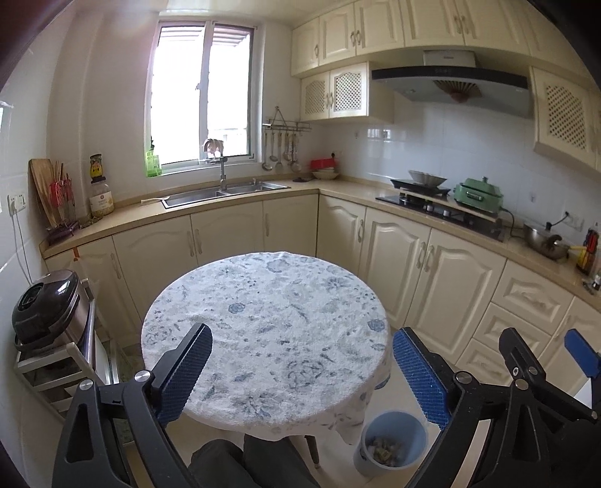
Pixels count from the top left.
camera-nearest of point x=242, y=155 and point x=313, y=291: point x=313, y=291
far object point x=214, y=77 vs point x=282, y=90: point x=282, y=90
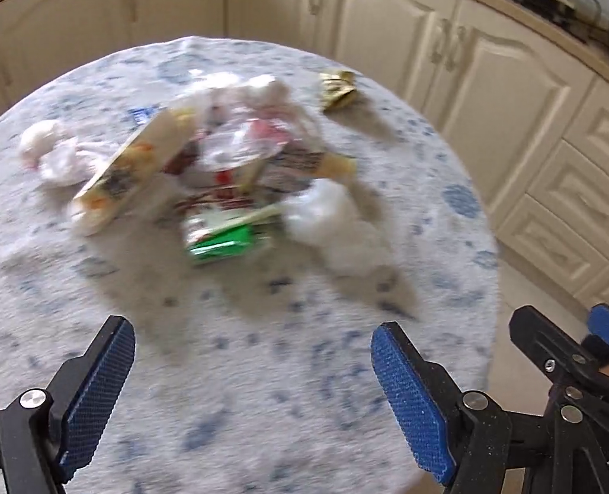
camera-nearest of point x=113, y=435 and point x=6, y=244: point x=113, y=435
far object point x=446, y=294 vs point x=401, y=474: point x=446, y=294
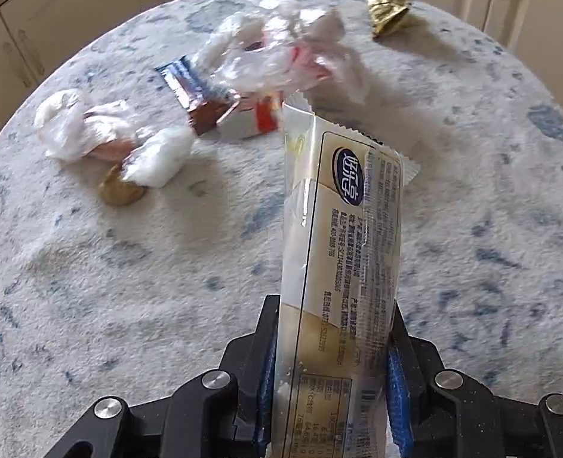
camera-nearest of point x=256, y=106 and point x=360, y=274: point x=360, y=274
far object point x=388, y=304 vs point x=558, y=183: point x=558, y=183
